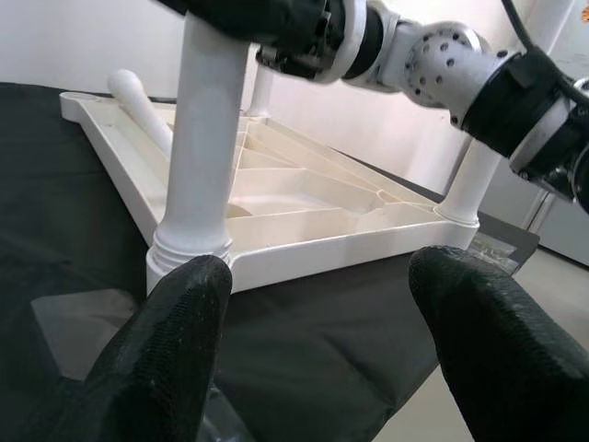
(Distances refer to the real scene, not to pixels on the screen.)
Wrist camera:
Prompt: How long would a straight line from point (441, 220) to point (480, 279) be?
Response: Roughly 41.9cm.

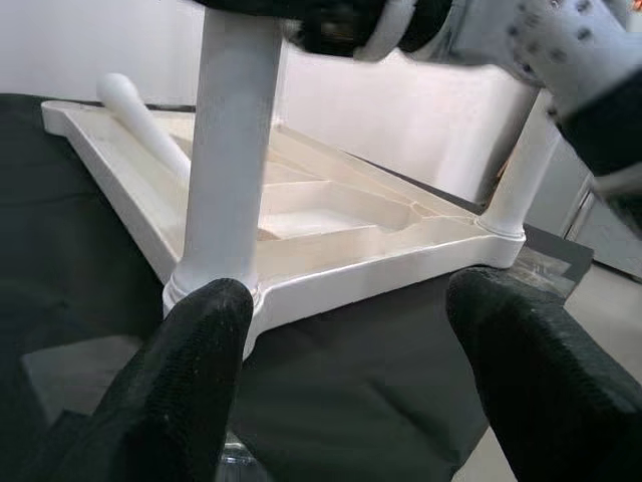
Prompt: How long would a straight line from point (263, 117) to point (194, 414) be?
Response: Roughly 17.7cm.

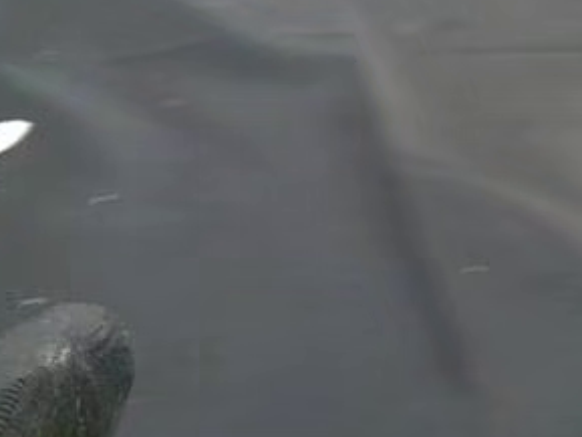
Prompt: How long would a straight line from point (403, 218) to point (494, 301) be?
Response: Roughly 4.7cm.

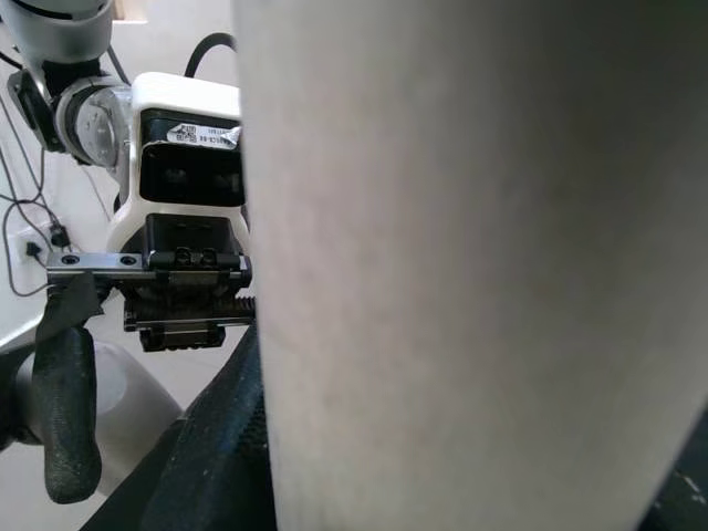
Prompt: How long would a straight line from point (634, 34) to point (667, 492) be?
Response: Roughly 6.1cm.

